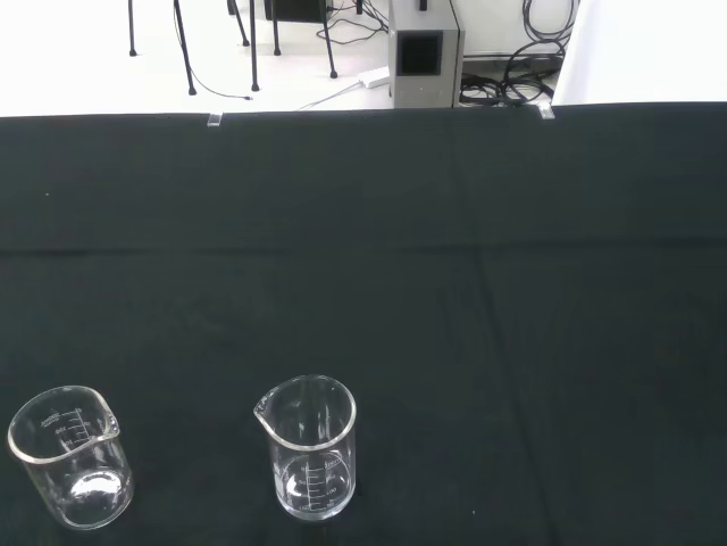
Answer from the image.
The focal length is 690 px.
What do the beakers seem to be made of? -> They seem to be made of clear glass.
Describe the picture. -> Two empty glass beakers stand on a table covered with a dark cloth, with a grey box-like unit, cables and thin black legs on the white floor behind it.
Farther one, the spot at pixel [424, 52] or the spot at [95, 89]? -> spot at [95, 89]
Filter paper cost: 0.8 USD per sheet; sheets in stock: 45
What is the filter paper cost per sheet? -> 0.8 USD per sheet
Find the distance between the spot at [359, 44] and the camera. In cm, please. Round it. -> 295
How far does the camera sit from the spot at [608, 494]? In cm, please. Round it. -> 56
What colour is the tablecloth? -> The tablecloth is black.
